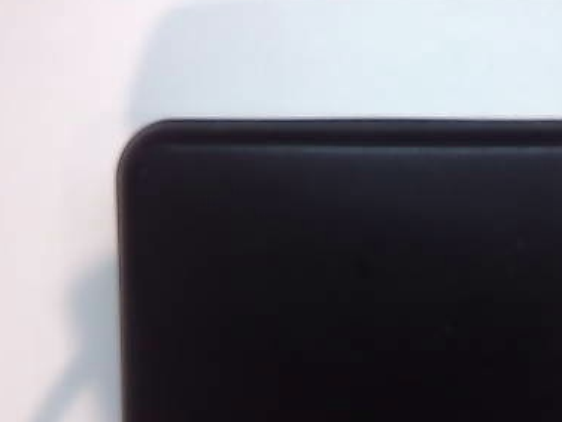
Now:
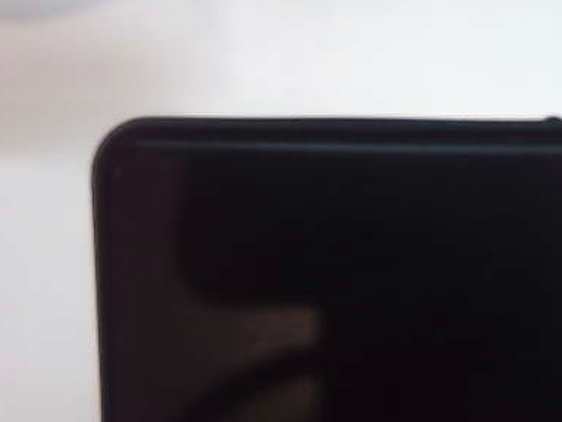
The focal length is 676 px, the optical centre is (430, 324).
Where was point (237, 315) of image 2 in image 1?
moved
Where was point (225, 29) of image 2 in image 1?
out of view
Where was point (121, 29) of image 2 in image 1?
out of view
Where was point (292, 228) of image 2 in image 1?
moved
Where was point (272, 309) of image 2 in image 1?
moved
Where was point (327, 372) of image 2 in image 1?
moved
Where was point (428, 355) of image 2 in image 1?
moved
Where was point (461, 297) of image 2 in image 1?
moved
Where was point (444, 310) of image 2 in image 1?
moved
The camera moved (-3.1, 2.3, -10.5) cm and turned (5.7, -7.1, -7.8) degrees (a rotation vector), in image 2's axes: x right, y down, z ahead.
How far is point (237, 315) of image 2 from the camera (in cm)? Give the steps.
Match in image 1: it moved, so can't triangulate
Estimated depth ≈ 8.3 cm
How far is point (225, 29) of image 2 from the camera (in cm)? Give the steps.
Match in image 1: out of view, so can't triangulate
Estimated depth ≈ 22.0 cm
